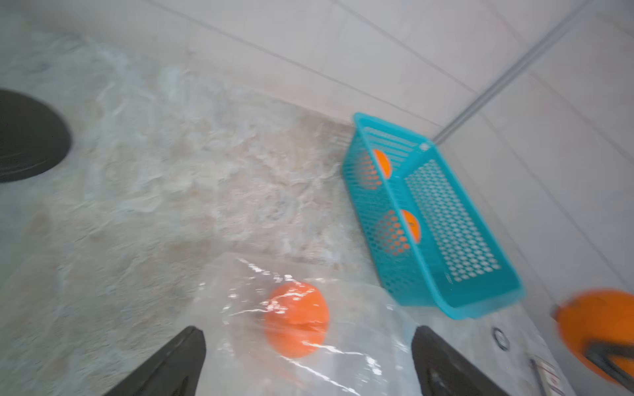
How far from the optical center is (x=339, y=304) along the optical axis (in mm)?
314

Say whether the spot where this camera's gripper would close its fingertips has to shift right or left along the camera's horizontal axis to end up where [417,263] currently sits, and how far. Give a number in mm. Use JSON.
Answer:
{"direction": "right", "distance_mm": 142}

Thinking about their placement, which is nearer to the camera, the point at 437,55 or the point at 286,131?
the point at 286,131

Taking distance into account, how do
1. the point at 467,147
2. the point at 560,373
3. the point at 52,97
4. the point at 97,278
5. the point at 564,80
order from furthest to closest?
the point at 467,147, the point at 564,80, the point at 560,373, the point at 52,97, the point at 97,278

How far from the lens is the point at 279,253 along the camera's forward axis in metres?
0.312

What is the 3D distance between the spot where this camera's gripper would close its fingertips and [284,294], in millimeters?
160

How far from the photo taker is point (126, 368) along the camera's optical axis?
18.9 cm

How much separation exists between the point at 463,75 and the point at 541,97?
0.654ft

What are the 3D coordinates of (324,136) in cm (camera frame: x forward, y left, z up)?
(52.1, -3.9, 15.8)

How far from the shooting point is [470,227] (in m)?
0.448

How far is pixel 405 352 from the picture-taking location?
32.5 centimetres

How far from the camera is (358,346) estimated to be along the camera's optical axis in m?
0.296

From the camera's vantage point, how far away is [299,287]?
0.249m

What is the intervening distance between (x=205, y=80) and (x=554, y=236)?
0.874 metres

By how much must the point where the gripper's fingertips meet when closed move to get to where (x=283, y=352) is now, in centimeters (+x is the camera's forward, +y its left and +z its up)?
(14.6, 2.6, -9.7)

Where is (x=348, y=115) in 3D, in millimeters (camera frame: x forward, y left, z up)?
(628, -116, 247)

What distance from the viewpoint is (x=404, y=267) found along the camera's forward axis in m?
0.320

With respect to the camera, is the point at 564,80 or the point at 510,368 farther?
the point at 564,80

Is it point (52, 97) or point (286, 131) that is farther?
point (286, 131)

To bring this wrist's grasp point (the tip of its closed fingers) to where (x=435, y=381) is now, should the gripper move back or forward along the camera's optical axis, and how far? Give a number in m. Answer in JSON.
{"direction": "back", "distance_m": 0.019}

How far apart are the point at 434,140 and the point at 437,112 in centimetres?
11.7

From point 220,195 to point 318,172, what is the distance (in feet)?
0.656

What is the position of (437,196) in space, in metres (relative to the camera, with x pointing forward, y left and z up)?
(0.508, -0.299, 0.024)

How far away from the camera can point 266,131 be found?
433 millimetres

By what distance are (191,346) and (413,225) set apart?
15.32 inches

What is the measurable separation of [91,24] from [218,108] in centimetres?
22.0

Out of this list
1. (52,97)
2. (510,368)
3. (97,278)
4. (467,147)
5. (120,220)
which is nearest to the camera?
(97,278)
